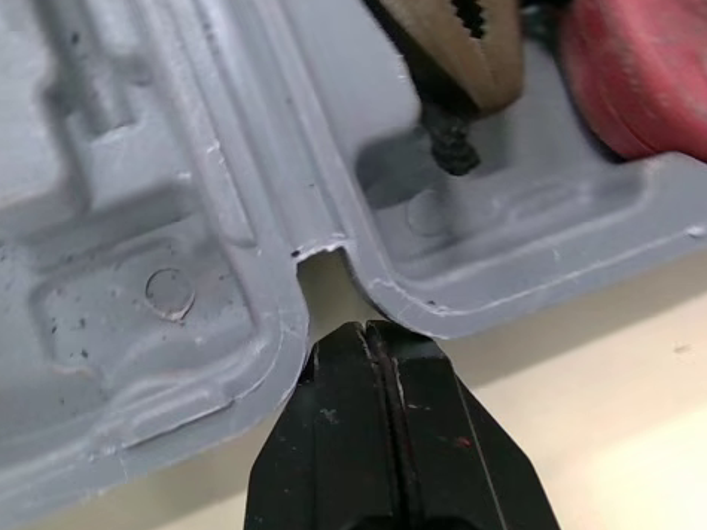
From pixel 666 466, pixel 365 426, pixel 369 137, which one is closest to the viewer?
pixel 365 426

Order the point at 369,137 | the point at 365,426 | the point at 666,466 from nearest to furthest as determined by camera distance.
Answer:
the point at 365,426, the point at 369,137, the point at 666,466

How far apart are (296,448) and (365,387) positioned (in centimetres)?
1.4

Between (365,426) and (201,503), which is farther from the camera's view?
(201,503)

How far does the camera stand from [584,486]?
4.43 inches

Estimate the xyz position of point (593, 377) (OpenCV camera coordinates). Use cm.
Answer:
(4.6, 2.2, 11.4)

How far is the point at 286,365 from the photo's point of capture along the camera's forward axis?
3.09 inches

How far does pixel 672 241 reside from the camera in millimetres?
97

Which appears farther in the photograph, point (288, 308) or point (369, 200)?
point (369, 200)

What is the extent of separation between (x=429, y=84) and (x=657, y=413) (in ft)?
0.26

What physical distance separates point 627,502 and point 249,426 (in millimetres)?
80

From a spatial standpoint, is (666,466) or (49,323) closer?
(49,323)

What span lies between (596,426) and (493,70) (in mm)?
70

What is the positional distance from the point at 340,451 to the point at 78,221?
0.06m

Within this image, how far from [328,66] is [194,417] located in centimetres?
5.6

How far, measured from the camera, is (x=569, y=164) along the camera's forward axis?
11.3 centimetres

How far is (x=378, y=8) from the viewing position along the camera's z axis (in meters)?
0.09

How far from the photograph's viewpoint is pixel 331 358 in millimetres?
82

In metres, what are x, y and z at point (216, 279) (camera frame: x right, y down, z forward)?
(-0.023, 0.002, 0.098)

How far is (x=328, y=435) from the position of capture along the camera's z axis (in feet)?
0.21

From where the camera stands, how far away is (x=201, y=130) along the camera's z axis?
0.08 m

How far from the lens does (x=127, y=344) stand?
96 mm

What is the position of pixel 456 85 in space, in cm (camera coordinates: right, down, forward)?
(1.6, -2.9, 9.6)
